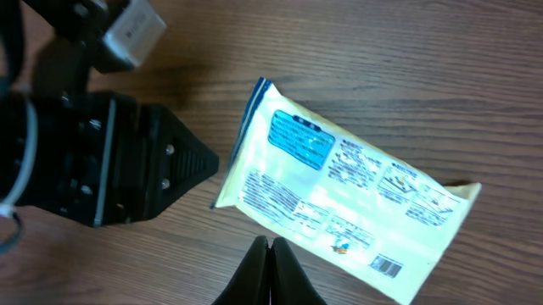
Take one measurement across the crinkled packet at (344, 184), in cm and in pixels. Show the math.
Physical size ≈ 11.7 cm
Edge pixels: (312, 251), (365, 142)
Size in pixels = √((365 - 312)² + (251 - 142)²) = 121 px
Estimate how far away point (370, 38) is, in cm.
26.1
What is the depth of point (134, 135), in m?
0.14
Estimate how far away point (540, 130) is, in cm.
24.4
